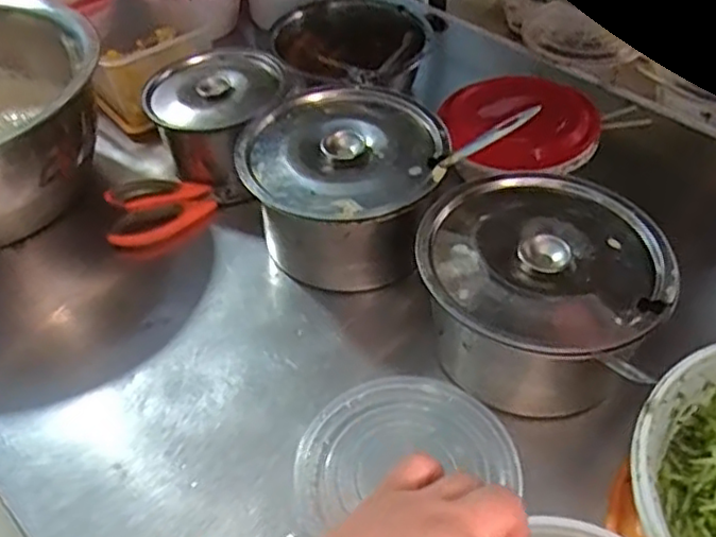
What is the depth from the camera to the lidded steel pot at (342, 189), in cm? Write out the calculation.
Edges: (234, 150), (450, 150)
True size across the view ≈ 21.2 cm
Size in pixels = 450 − 234 = 216 px
Focal length ≈ 700 px
Distance = focal length × true size ÷ size in pixels = 700 × 21.2 ÷ 216 = 68.7 cm
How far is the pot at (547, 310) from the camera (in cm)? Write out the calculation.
Edges: (418, 272), (679, 272)
True size across the view ≈ 21.6 cm
Size in pixels = 679 − 418 = 261 px
Distance = focal length × true size ÷ size in pixels = 700 × 21.6 ÷ 261 = 57.9 cm
